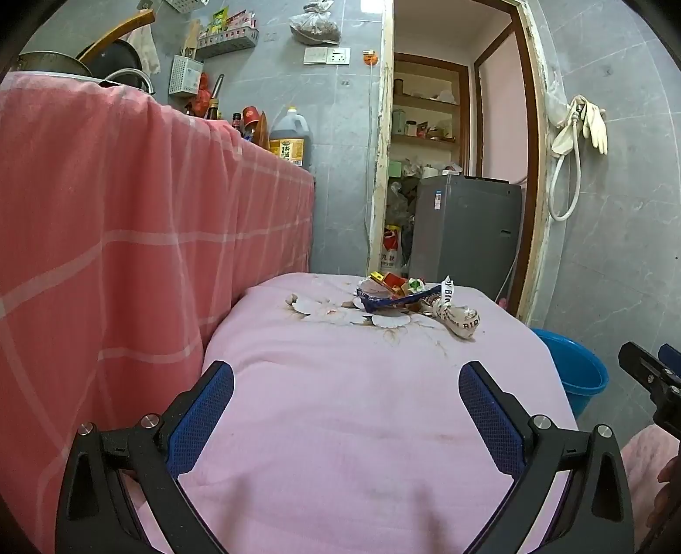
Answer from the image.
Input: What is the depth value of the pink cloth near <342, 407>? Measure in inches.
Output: Approximately 8.0 in
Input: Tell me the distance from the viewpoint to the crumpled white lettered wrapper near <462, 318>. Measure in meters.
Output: Approximately 0.295 m
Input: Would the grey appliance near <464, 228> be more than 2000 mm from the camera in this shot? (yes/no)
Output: No
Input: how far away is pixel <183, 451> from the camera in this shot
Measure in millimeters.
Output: Approximately 61 mm
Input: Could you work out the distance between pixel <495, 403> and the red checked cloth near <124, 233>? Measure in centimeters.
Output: Approximately 24.6 cm
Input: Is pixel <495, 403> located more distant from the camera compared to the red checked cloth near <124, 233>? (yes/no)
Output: No
